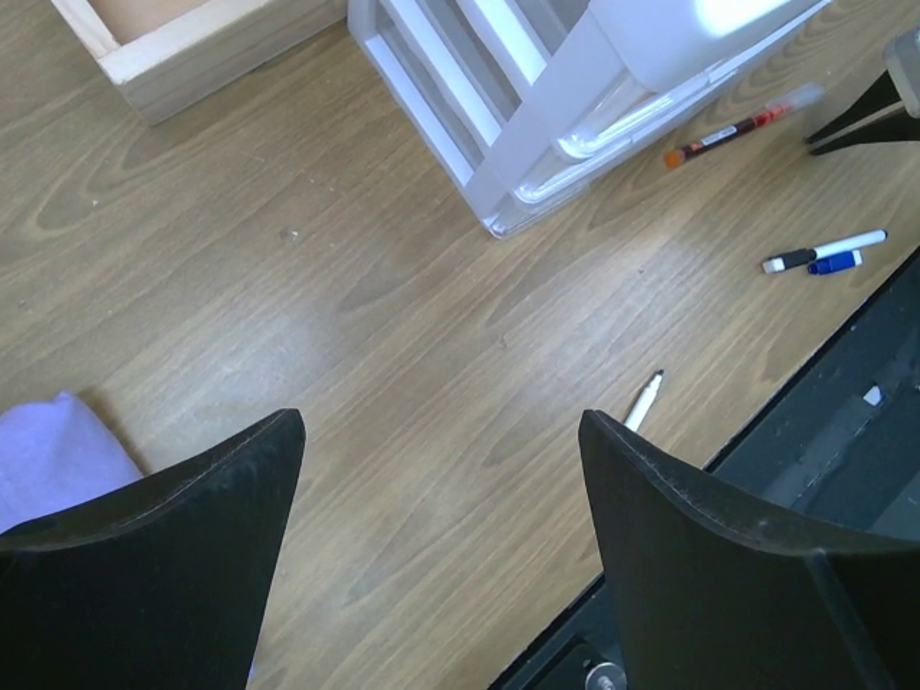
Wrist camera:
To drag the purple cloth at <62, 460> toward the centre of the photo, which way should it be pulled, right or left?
right
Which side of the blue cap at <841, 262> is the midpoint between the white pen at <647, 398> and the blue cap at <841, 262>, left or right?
left
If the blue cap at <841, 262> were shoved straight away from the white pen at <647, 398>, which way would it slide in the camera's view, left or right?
right
